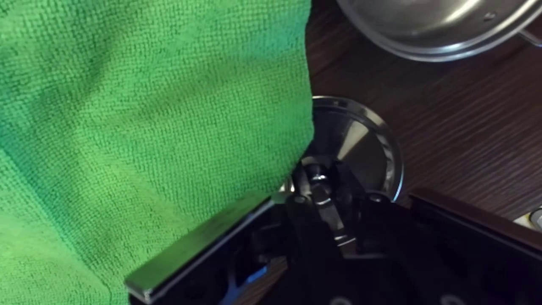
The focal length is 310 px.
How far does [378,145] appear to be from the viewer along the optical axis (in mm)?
171

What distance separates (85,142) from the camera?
0.152 m

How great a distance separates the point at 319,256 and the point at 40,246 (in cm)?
16.4

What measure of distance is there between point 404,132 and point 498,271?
0.085 meters

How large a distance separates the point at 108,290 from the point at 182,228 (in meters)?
0.068

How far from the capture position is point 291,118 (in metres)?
0.158

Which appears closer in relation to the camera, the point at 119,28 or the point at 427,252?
the point at 427,252

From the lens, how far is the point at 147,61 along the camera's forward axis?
0.456 feet

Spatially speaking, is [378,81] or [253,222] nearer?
[253,222]

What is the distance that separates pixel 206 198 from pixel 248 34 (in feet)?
0.285

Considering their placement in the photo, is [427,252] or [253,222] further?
[253,222]

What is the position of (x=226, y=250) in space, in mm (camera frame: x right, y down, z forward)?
(-15, 31, 100)

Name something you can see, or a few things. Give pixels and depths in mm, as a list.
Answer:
- lid (368,157): 173 mm

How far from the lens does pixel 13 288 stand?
18.9 centimetres

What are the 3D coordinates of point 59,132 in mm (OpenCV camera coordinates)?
(-101, -10, 147)

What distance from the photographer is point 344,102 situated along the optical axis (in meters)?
0.160

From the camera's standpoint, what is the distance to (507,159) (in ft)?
0.592

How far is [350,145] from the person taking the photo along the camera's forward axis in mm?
170
